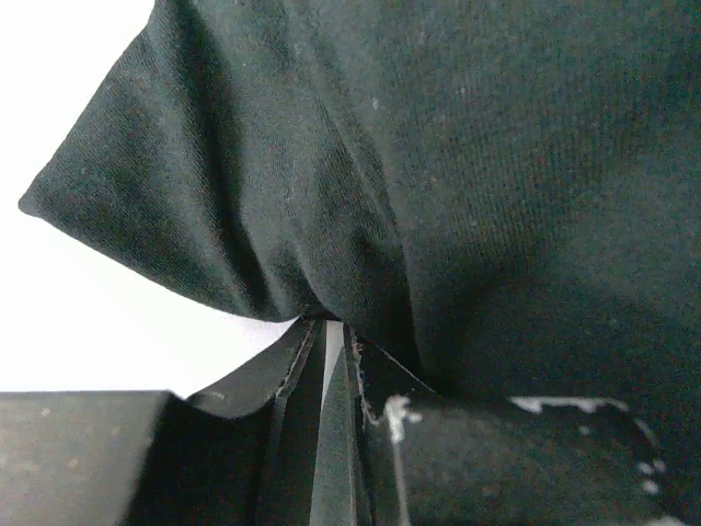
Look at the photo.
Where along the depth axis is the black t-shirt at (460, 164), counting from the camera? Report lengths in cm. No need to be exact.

8 cm

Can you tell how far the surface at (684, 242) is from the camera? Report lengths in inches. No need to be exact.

3 in

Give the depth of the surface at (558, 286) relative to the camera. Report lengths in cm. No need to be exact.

8 cm

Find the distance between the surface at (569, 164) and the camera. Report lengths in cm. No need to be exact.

8 cm

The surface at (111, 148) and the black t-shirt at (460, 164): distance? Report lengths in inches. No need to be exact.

4 in

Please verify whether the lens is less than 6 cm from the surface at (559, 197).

no

